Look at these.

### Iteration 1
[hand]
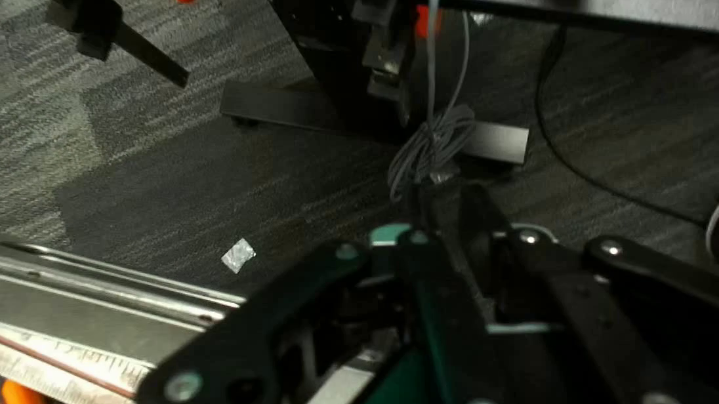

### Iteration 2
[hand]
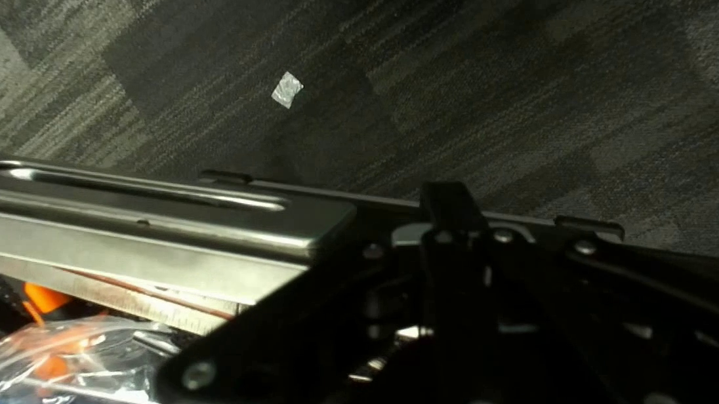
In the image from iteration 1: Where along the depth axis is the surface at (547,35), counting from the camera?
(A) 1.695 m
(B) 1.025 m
(B)
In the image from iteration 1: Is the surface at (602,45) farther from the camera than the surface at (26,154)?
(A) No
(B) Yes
(A)
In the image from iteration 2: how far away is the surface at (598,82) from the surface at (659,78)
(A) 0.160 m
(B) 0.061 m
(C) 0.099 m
(C)
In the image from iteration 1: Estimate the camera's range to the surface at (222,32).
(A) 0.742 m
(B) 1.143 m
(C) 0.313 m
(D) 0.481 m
(B)
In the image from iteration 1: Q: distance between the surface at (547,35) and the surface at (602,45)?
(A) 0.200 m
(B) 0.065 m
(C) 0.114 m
(C)
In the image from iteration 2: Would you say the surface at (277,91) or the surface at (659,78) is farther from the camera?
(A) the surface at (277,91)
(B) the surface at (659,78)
(A)
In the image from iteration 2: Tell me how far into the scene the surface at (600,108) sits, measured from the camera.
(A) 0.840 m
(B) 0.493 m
(A)
